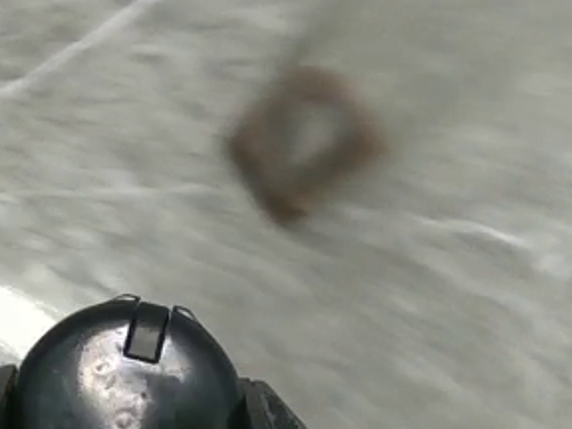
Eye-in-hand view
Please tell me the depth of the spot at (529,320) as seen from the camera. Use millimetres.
380 millimetres.
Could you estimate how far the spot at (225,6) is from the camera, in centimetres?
36.9 centimetres.
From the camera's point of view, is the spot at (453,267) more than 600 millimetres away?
Nope.
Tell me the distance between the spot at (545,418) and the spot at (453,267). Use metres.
0.082 metres.
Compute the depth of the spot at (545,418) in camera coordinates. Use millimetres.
371 millimetres.
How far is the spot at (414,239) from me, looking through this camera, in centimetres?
37.2 centimetres.
